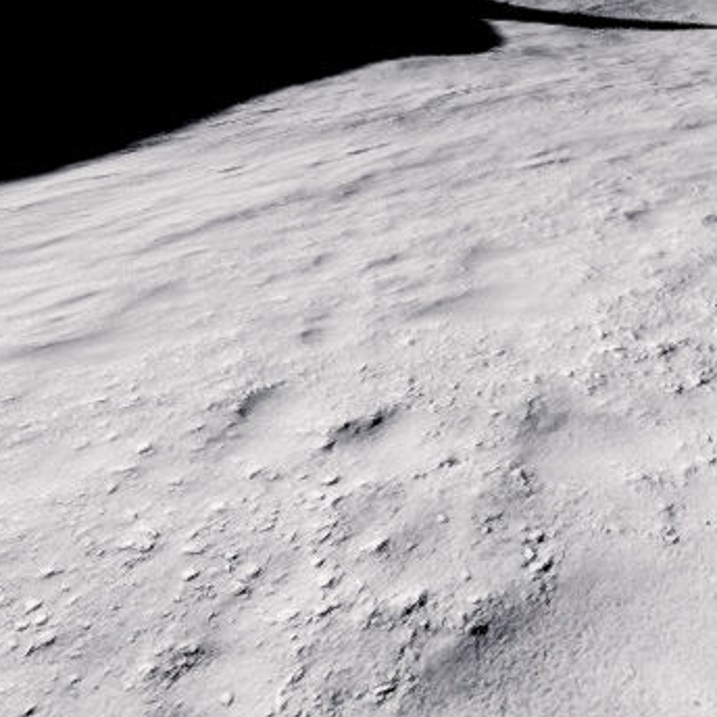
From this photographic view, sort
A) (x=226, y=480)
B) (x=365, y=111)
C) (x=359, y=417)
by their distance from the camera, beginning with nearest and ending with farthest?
(x=226, y=480) → (x=359, y=417) → (x=365, y=111)

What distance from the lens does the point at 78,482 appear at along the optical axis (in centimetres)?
456

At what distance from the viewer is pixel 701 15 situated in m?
43.2

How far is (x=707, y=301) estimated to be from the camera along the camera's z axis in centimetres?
562

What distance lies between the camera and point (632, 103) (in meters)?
17.0

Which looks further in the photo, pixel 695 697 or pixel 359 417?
pixel 359 417

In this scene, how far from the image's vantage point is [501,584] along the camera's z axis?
3143 mm

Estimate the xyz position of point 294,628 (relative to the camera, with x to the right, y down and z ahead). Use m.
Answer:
(-0.27, 1.17, 3.14)

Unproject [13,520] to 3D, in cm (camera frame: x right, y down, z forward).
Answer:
(-203, 92, 426)

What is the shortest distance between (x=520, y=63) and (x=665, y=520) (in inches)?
1259

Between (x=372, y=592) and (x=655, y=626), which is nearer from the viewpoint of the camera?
(x=655, y=626)

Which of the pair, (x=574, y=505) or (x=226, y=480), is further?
(x=226, y=480)

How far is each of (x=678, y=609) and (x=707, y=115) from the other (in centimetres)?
1457

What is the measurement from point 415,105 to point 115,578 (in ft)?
70.0

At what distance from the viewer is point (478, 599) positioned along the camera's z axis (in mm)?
3090

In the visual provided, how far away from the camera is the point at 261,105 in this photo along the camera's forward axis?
1025 inches

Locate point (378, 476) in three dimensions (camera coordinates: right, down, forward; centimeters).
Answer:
(13, 68, 410)

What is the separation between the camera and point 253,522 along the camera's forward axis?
3.92m

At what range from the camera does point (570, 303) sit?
20.0 feet

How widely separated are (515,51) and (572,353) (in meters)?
37.6

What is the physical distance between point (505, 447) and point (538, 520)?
0.70 m

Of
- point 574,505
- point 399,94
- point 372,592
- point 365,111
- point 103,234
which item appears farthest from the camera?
point 399,94

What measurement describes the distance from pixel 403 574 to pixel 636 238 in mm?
5752
